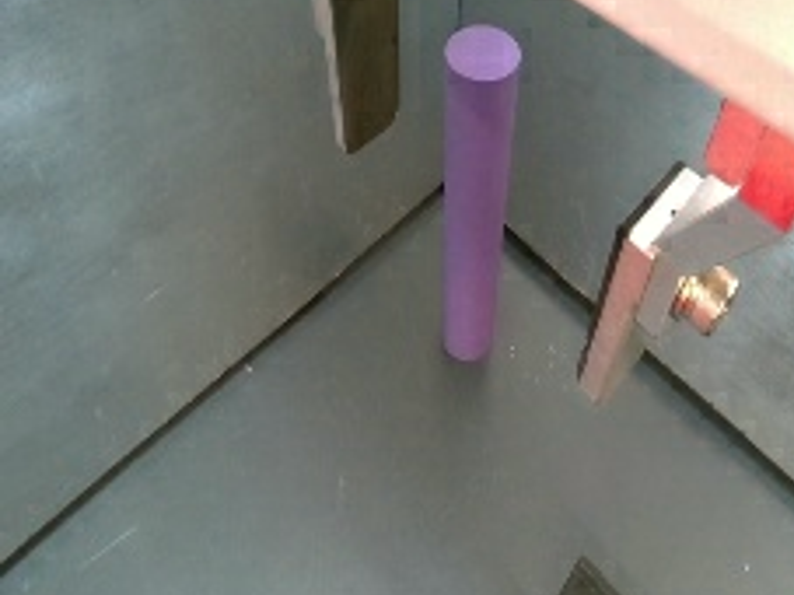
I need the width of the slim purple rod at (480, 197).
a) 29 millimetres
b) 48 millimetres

a) 29 millimetres

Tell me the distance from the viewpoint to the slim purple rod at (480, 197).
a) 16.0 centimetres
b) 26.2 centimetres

b) 26.2 centimetres

